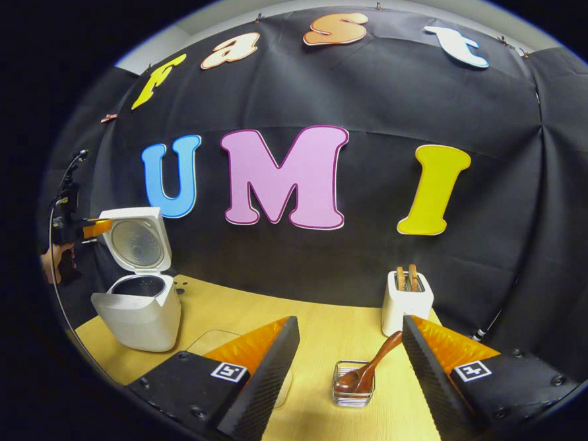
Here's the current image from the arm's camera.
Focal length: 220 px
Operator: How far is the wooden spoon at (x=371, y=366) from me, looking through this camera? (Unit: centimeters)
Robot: 27cm
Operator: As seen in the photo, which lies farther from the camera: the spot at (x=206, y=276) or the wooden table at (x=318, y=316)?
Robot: the spot at (x=206, y=276)
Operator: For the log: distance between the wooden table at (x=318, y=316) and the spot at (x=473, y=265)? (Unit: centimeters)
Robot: 55cm
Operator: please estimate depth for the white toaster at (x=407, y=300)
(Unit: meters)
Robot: 0.43m
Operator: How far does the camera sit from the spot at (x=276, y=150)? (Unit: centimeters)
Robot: 54cm
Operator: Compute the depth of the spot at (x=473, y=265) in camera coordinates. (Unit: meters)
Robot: 0.47m
